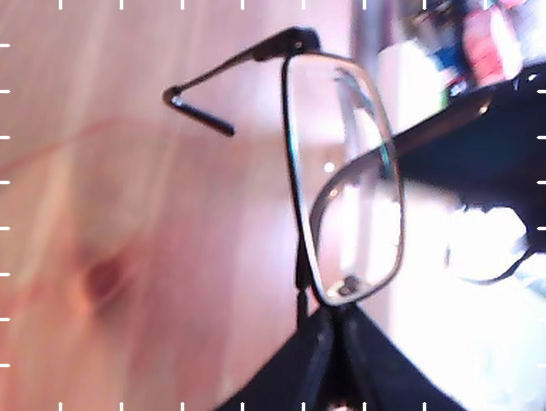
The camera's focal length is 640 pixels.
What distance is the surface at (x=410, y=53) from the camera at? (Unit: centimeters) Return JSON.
{"estimate_cm": 48.8}
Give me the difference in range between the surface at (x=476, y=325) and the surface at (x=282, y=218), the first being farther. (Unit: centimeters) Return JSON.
{"estimate_cm": 18.0}
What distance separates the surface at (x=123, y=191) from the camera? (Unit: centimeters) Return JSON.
{"estimate_cm": 22.4}
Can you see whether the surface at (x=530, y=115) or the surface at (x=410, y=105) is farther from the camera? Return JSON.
{"estimate": "surface at (x=410, y=105)"}
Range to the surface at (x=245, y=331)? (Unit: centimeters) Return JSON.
{"estimate_cm": 26.7}
